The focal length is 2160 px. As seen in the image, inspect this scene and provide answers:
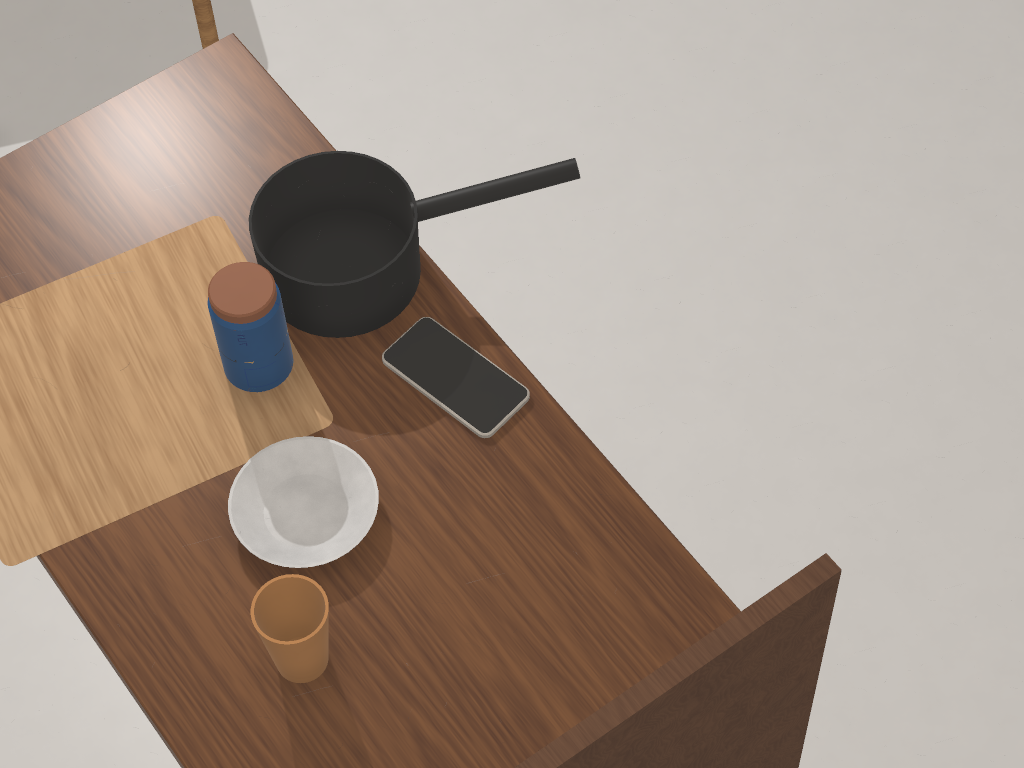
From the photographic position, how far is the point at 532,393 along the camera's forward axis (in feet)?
7.094

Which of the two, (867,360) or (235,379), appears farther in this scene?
(867,360)

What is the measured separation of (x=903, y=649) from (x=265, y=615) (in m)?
1.249

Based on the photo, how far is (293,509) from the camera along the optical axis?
2093mm

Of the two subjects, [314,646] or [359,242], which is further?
[359,242]

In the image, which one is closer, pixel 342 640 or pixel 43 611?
pixel 342 640

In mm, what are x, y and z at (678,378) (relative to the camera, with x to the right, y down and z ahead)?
(246, -8, 3187)

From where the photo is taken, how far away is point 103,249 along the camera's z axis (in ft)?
7.459

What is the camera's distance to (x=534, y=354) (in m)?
3.216

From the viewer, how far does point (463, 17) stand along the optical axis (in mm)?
3582

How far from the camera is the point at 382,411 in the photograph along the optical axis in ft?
7.072

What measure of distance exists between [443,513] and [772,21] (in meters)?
1.710

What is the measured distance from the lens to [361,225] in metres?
2.276

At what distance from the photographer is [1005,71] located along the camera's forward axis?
137.32 inches

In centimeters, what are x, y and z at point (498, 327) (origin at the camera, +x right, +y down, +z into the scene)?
(-2.0, -8.5, 324.4)

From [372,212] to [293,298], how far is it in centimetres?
17.2

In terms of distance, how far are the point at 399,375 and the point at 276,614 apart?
31.3 cm
